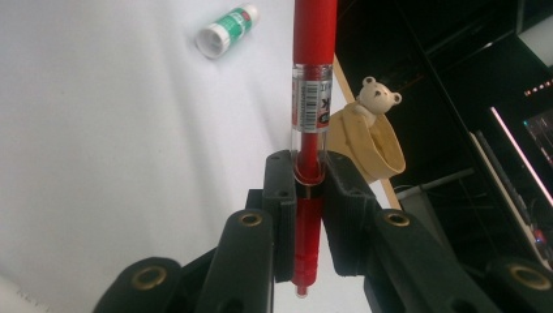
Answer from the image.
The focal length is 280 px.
further back: the glue stick seen at (228, 29) or the point at (148, 67)	glue stick seen at (228, 29)
nearer of the point at (14, 179) and the point at (200, 187)	point at (14, 179)
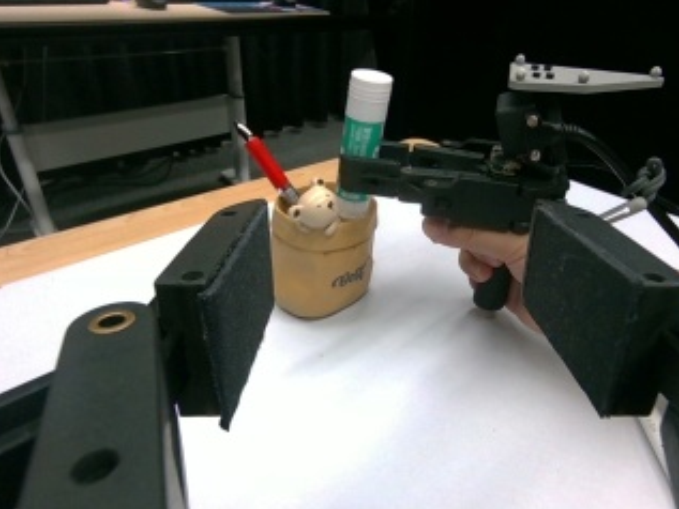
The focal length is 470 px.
further back: the point at (408, 120) or the cup seen at (326, 264)	point at (408, 120)
nearer of the point at (592, 360) and the point at (279, 69)	point at (592, 360)
